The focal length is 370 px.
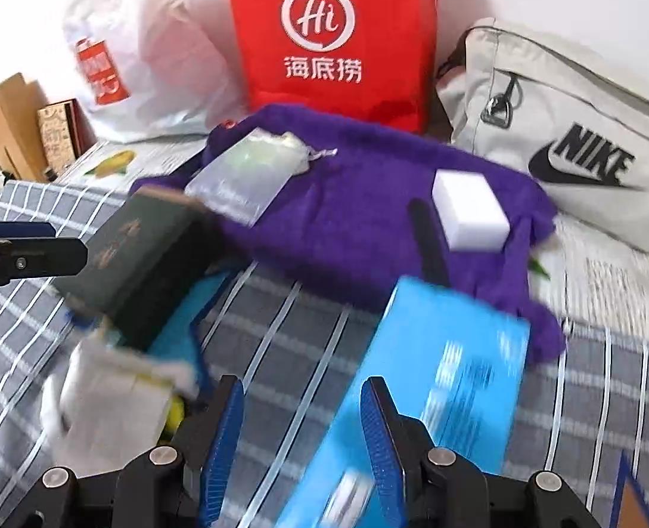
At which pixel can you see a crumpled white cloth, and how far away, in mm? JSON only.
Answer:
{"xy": [109, 400], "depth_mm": 177}

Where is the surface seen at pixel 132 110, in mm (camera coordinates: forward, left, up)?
(405, 248, 207)

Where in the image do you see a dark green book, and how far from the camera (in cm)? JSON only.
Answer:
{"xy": [142, 263], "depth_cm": 22.8}

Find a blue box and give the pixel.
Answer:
(426, 412)

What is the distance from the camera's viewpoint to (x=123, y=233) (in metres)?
0.246

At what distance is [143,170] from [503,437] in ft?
1.533

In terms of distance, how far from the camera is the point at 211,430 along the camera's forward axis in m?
0.080

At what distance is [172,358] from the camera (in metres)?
0.243

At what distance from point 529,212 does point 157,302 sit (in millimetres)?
317

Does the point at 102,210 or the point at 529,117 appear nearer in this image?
the point at 529,117

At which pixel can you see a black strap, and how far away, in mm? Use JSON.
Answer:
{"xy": [426, 239], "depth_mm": 310}

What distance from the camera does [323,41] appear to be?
35.7 cm

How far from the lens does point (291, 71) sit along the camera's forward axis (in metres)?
0.400

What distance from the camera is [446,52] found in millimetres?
418

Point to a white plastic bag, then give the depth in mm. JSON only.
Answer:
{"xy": [133, 42], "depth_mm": 329}

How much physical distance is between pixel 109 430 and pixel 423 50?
16.97 inches

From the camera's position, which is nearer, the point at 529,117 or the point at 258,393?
the point at 258,393

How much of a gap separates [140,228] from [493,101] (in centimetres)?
35.9

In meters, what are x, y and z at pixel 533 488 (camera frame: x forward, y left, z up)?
(0.060, -0.047, -0.048)

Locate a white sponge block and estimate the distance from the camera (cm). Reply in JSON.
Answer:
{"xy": [471, 212], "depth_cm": 29.0}

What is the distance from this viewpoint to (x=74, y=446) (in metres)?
0.170

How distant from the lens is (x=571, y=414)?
0.197 meters

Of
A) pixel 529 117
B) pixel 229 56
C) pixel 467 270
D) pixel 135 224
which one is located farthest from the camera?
pixel 229 56
